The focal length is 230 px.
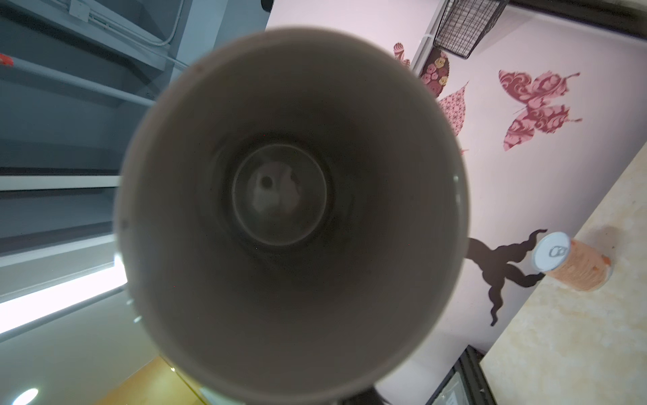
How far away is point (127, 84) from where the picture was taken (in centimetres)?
210.5

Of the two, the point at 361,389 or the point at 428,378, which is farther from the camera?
the point at 428,378

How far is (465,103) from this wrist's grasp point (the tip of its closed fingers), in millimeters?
658

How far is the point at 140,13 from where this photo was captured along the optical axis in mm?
1978

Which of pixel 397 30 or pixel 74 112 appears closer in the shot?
pixel 397 30

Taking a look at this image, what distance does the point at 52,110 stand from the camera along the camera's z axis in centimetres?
178.2

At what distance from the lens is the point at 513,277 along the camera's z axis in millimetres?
553

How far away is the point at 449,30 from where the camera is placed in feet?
1.78

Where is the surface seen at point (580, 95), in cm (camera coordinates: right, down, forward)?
(57.9, -19.6, 49.0)

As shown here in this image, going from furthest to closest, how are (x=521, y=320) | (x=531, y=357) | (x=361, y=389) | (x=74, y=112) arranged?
(x=74, y=112) → (x=521, y=320) → (x=531, y=357) → (x=361, y=389)

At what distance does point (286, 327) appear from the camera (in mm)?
73

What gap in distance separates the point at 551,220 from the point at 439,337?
0.39 metres

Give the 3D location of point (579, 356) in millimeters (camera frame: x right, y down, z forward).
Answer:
(406, 235, 346)

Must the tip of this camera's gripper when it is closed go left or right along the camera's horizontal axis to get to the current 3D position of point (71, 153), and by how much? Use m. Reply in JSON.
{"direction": "left", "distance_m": 2.126}

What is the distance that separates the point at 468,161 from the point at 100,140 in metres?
2.87

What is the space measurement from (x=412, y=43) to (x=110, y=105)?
8.608ft

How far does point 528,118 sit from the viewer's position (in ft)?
1.72

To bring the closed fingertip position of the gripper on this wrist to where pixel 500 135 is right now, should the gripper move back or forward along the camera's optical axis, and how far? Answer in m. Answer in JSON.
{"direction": "forward", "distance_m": 0.451}

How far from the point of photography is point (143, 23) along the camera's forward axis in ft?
6.49

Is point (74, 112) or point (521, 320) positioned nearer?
point (521, 320)

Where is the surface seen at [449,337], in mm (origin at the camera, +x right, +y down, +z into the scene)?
(368, 368, 613)

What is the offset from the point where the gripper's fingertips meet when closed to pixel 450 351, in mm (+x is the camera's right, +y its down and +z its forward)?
(373, 354, 520)

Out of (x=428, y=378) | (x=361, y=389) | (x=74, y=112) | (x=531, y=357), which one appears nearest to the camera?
(x=361, y=389)

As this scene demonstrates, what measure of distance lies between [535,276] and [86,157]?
10.110ft

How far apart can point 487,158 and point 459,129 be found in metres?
0.09

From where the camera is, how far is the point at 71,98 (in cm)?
185.0

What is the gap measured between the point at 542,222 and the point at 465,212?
68.7cm
